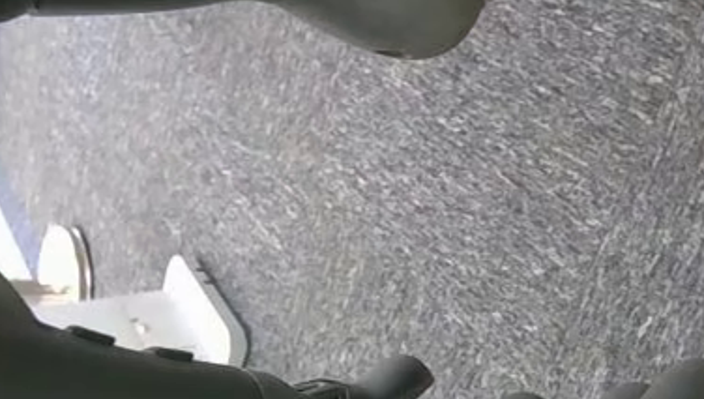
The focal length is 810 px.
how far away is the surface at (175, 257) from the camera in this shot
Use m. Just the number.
1.87
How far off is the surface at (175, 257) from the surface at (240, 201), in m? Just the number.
0.26
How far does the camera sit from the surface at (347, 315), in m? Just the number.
1.39
